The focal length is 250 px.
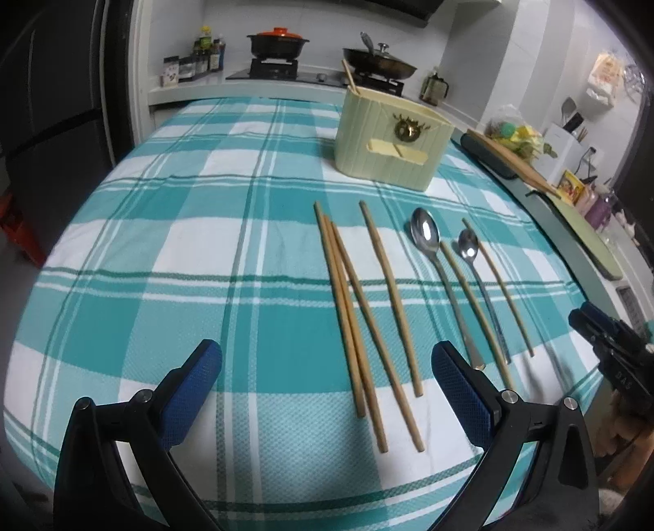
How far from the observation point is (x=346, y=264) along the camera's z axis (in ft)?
0.770

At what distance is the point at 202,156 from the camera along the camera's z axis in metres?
0.329

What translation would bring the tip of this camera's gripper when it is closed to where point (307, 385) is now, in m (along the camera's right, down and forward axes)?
(-0.011, 0.042, 0.024)

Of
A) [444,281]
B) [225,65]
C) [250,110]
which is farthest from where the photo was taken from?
[225,65]

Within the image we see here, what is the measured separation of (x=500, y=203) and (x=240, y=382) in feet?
1.862

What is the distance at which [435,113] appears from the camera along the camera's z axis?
34.2 centimetres

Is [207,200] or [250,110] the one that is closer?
[207,200]

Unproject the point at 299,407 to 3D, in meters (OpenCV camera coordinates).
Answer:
(-0.016, 0.087, 0.144)

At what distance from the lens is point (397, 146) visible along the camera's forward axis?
316 mm

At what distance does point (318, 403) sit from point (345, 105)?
0.387 m

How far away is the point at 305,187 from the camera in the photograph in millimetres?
311

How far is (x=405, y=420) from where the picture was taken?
0.477 feet

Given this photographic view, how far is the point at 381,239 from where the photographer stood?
26.8 centimetres

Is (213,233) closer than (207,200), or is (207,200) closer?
(213,233)

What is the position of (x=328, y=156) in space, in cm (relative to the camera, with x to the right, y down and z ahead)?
(0.6, -19.1, 39.1)

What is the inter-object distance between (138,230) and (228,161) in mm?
173

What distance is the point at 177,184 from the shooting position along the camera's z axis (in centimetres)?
27.5

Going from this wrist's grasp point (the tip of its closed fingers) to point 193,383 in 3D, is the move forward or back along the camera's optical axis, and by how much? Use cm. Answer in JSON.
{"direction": "back", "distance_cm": 5.0}

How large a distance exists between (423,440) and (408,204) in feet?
0.968

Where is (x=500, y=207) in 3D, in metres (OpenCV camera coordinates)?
(0.370, -0.134, 0.427)

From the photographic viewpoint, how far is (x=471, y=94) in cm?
78.9

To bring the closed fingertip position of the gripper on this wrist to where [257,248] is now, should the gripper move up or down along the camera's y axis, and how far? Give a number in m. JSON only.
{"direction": "up", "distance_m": 0.055}

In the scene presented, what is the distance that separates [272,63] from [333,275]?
958mm

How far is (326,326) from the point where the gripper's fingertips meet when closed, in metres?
0.058

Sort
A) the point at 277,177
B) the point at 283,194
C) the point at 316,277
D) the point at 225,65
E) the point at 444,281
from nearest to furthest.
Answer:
the point at 316,277 → the point at 444,281 → the point at 283,194 → the point at 277,177 → the point at 225,65

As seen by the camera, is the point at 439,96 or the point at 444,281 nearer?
the point at 444,281

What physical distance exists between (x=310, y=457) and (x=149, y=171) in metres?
0.395
